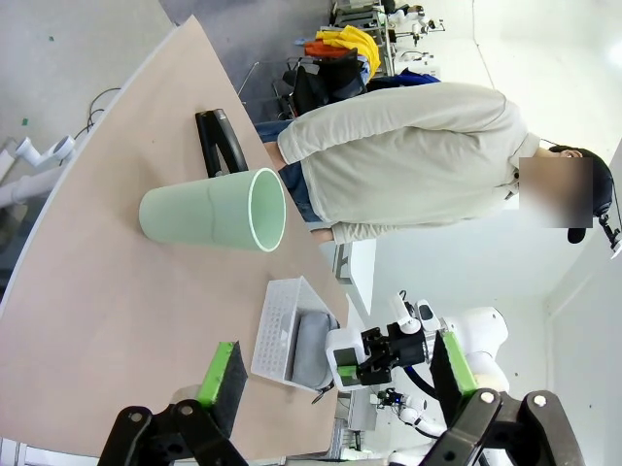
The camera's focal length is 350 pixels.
Query: Width of the cup at (x=217, y=209) please. (in m) Leave out the unit.
Result: 0.072
Query: distance camera the cup at (x=217, y=209)
(in m) Leave out the unit.
Result: 0.333
